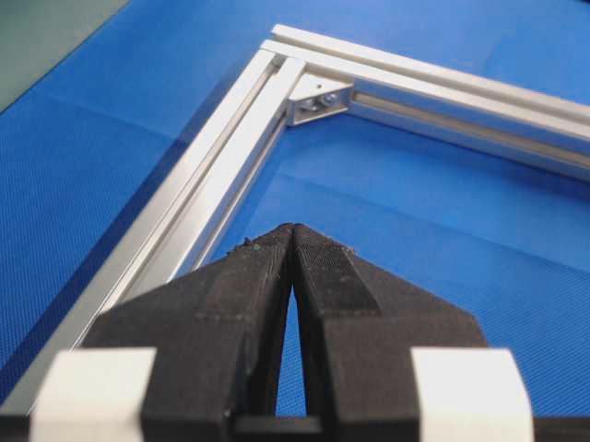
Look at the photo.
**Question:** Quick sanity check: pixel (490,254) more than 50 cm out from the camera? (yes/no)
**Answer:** No

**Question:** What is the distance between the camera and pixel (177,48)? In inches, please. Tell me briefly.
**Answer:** Seen from the camera, pixel (177,48) lies at a depth of 14.9 in.

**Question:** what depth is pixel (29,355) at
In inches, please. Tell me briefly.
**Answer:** In camera coordinates, pixel (29,355) has a depth of 9.2 in.

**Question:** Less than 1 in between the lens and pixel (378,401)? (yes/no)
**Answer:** No

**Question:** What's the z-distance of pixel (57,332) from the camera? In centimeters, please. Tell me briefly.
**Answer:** Pixel (57,332) sits 19.4 cm from the camera.

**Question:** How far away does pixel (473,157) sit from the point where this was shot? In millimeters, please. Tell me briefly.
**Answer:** Looking through the camera, pixel (473,157) is about 330 mm away.

